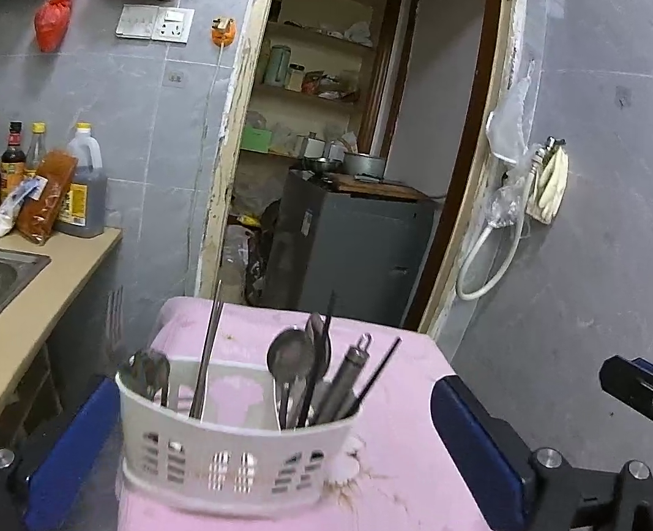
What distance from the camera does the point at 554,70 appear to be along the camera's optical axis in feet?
2.794

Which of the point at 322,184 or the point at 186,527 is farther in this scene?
the point at 322,184

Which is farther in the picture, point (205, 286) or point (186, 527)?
point (205, 286)

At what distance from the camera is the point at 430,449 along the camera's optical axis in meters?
0.420

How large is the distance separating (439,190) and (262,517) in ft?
4.587

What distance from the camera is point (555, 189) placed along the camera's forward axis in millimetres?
823

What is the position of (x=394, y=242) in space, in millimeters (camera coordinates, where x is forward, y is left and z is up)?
(1430, -261, 86)

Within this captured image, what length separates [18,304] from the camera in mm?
417

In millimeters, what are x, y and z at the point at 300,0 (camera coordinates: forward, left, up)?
(1810, 96, 1549)

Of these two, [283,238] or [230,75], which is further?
[283,238]

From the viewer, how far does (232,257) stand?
5.842 ft

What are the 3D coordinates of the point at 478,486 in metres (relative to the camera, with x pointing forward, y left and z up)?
(0.078, -0.040, -0.055)

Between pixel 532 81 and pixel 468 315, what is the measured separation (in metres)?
0.756

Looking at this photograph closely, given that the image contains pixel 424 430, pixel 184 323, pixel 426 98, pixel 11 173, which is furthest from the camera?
pixel 426 98

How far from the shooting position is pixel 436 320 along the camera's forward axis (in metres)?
1.148

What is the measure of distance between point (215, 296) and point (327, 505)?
0.796 m

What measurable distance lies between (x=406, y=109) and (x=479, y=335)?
4.069ft

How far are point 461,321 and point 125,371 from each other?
43.07 inches

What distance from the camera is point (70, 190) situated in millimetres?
646

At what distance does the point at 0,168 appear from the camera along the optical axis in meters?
0.599

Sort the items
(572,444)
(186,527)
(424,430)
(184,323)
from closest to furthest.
(186,527) < (424,430) < (184,323) < (572,444)

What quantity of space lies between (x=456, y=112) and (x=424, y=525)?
1446mm

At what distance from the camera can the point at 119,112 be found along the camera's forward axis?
702 millimetres
